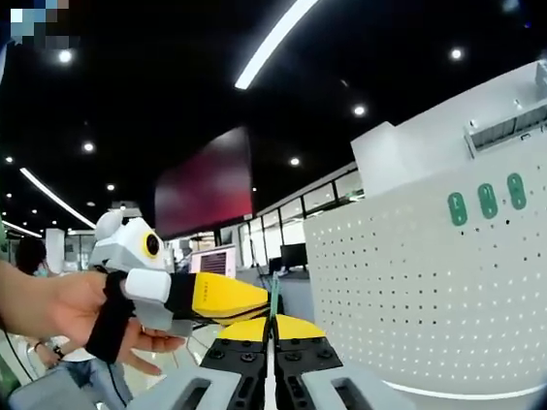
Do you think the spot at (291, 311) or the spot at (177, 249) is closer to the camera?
spot at (291, 311)
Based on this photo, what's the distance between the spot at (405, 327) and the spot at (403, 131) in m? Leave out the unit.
2.9
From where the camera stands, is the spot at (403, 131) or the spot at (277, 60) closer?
spot at (277, 60)
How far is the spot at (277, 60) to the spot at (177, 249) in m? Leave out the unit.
5.0
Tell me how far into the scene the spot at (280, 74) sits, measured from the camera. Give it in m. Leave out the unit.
2.1
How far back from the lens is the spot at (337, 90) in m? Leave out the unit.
2.4
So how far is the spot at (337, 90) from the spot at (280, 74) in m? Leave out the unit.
0.8
